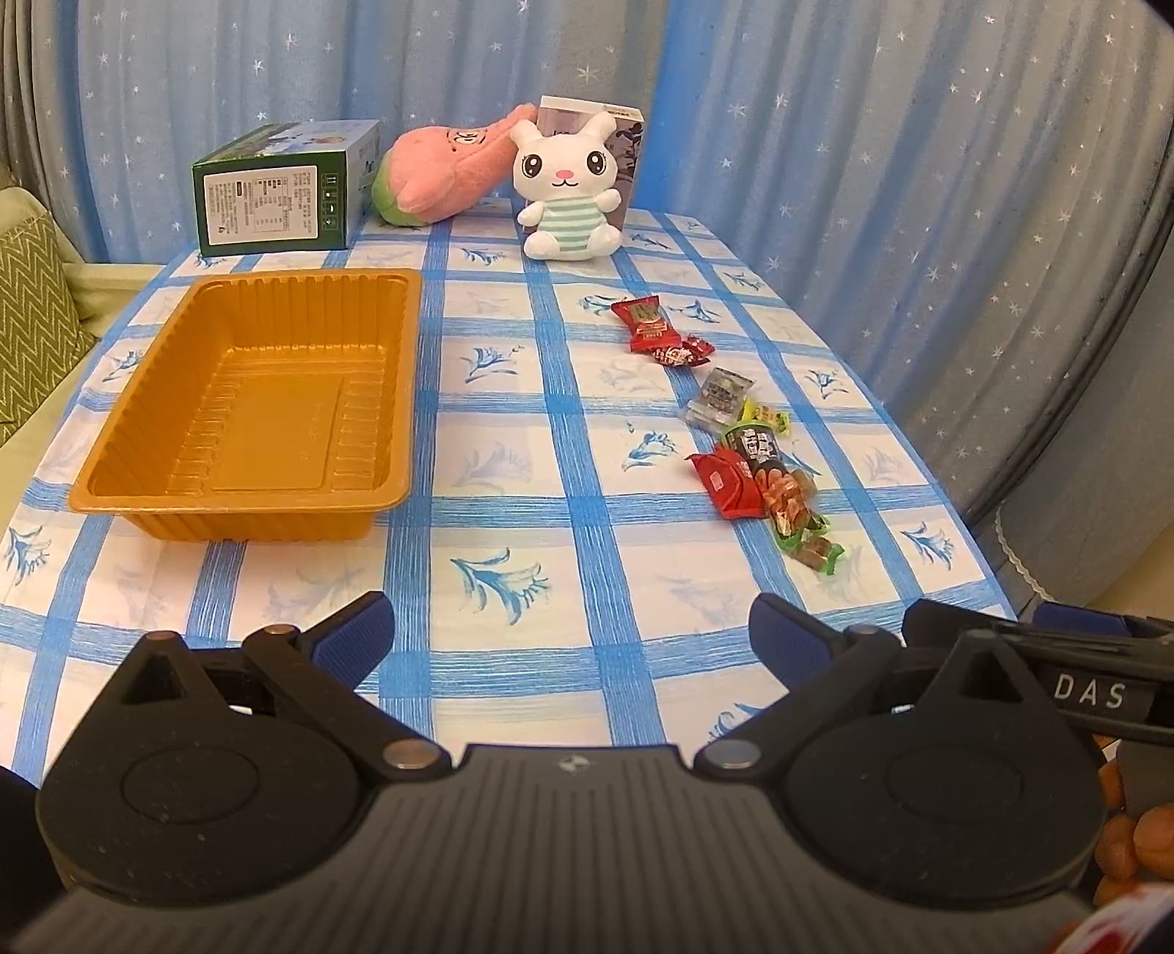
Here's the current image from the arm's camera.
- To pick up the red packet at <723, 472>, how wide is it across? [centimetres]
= 3.5
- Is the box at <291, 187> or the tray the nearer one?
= tray
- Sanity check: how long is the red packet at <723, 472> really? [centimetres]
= 5.3
